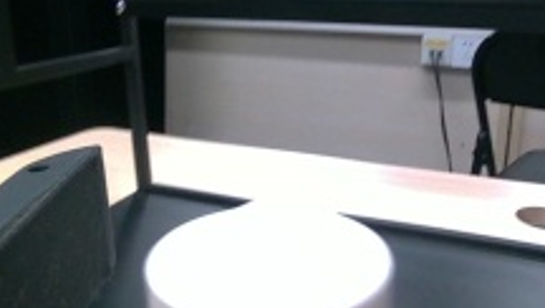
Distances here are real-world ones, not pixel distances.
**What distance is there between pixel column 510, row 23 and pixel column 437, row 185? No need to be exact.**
~22 centimeters

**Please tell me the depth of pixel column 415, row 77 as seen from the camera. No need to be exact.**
~160 centimeters

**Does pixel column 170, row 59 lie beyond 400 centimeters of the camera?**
Nope

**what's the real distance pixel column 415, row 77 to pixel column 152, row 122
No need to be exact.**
~78 centimeters

